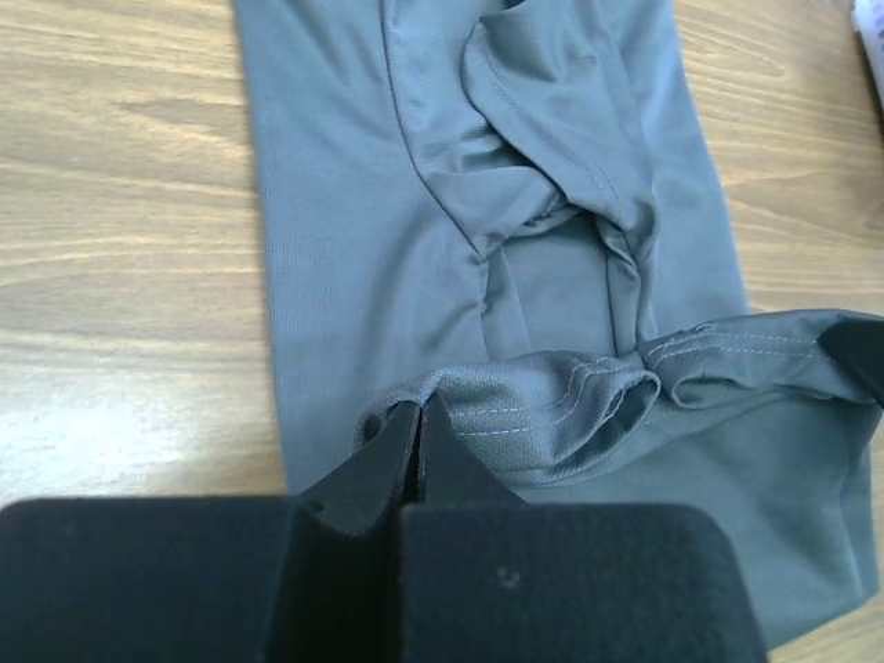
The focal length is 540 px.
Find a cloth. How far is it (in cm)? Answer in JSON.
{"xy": [492, 199], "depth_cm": 23.1}
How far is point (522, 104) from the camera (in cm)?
24.6
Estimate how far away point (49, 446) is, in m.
0.162
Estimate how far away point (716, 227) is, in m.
0.289
